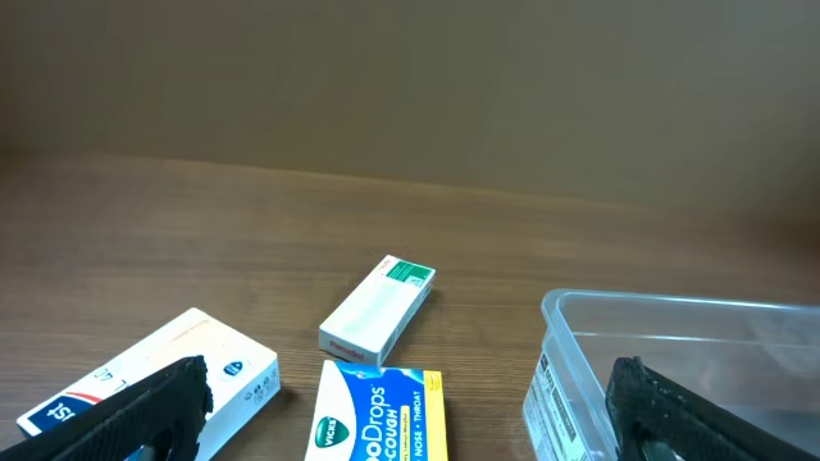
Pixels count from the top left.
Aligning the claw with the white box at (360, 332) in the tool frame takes 37 mm to the left and 129 mm down.
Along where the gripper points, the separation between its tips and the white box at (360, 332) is 171 mm.
